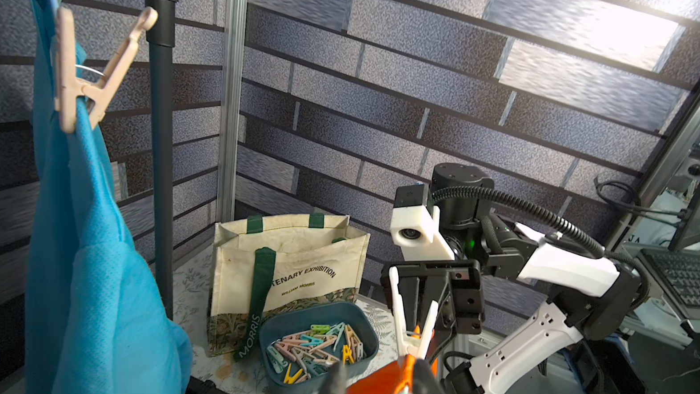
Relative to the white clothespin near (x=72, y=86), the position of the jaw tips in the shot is lower.
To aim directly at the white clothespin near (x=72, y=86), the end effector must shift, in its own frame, up.
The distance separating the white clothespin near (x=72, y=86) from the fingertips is 202 mm.
